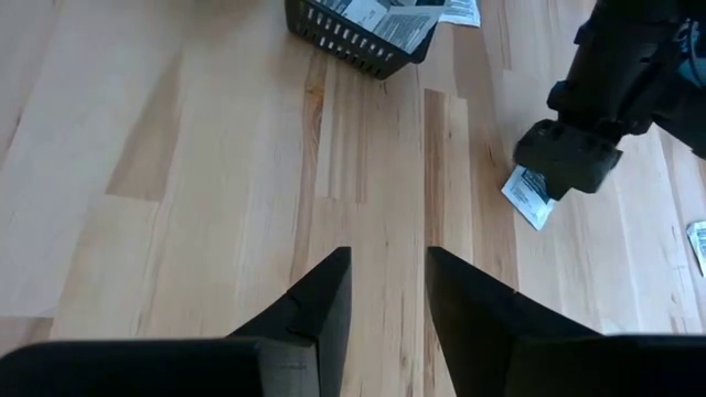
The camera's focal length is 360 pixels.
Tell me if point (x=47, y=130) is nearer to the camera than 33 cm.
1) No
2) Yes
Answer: 2) Yes
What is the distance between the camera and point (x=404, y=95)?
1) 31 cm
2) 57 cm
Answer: 1) 31 cm
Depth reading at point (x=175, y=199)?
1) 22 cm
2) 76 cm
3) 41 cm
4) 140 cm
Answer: 1) 22 cm
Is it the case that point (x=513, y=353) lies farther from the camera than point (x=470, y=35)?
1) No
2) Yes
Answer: 1) No
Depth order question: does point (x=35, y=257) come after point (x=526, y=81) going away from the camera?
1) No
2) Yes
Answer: 1) No
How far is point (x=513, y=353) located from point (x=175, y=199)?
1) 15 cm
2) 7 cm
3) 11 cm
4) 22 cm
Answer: 4) 22 cm
